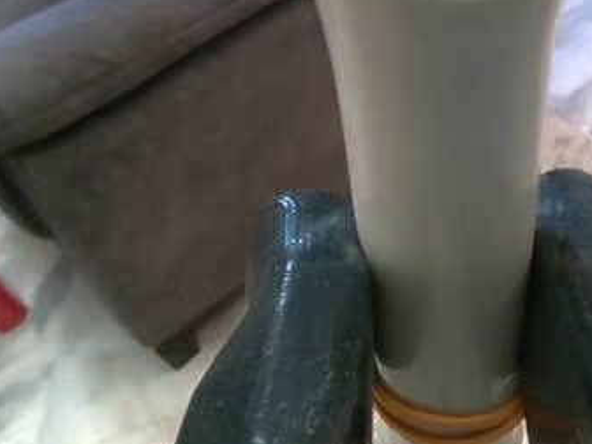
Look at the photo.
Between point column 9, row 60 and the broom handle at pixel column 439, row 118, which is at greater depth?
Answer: Point column 9, row 60
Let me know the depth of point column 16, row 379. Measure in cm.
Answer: 125.4 centimetres
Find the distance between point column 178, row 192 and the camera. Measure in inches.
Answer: 37.0 inches
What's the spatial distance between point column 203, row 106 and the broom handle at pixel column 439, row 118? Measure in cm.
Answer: 86.6 centimetres
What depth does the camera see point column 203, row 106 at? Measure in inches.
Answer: 35.9 inches
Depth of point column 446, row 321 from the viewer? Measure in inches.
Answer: 3.2 inches
